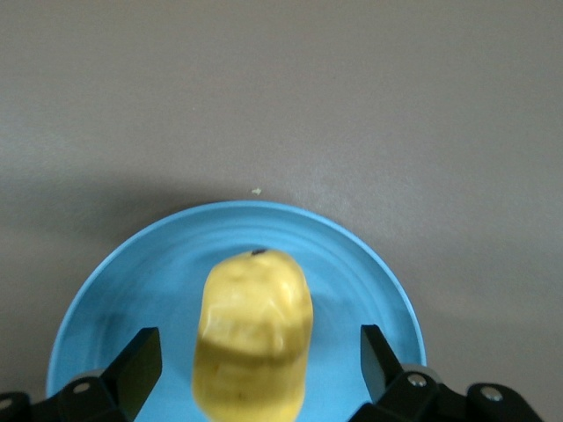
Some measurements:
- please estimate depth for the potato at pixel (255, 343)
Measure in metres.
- Roughly 0.149 metres.
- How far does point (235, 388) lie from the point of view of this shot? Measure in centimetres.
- The camera is 15.1 centimetres from point (235, 388).
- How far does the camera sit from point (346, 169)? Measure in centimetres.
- About 20.2 centimetres.
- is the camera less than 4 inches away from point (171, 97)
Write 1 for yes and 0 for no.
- 0
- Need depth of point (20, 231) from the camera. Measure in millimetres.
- Close to 186 millimetres.
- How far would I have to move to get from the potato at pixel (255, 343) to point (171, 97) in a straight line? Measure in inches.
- About 5.5 inches apart.
